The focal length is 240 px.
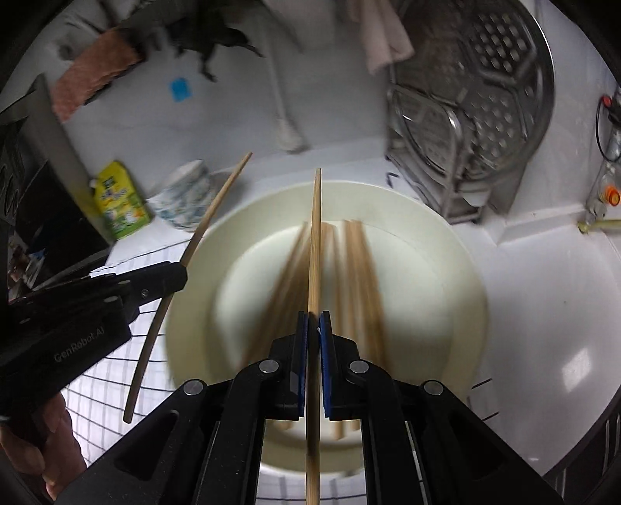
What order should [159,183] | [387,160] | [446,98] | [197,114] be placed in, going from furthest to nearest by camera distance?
[387,160] → [159,183] → [197,114] → [446,98]

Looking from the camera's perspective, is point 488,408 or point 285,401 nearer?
point 285,401

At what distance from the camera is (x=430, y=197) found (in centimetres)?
31.1

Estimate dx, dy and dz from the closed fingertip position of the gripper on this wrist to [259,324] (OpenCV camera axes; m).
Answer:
(-0.054, 0.023, 0.105)

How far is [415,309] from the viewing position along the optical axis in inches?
8.47

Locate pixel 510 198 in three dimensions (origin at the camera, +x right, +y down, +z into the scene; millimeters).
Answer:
(263, -89, 225)

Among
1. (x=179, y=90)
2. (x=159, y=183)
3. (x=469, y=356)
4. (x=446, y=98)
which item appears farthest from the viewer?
(x=159, y=183)

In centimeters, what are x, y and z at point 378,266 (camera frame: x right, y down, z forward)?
(7.2, 0.1, 25.2)

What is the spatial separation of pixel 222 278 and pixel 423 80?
1.250 feet

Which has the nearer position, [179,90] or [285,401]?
[285,401]

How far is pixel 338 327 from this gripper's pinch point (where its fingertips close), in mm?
94

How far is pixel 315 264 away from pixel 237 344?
0.452 feet

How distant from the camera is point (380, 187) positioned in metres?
0.247

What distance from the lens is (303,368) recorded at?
81 mm

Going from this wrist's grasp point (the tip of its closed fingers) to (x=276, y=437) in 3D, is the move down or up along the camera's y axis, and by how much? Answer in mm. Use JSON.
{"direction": "down", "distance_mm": 107}

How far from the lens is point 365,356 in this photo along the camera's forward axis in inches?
7.68

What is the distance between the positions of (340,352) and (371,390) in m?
0.027

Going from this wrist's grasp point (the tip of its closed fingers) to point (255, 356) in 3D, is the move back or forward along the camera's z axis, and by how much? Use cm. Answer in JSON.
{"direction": "forward", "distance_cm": 8.4}

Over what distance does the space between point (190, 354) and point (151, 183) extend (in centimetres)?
41.3

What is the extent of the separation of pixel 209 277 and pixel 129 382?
200 millimetres

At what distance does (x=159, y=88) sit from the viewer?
0.269m

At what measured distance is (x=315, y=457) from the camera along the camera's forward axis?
78 mm

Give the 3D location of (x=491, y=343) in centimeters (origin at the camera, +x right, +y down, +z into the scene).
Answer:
(19.4, 8.5, 19.4)

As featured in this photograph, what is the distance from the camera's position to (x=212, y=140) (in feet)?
1.240

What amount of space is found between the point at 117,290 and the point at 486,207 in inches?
15.85

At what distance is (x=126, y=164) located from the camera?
1.191 ft

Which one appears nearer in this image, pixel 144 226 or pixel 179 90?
pixel 179 90
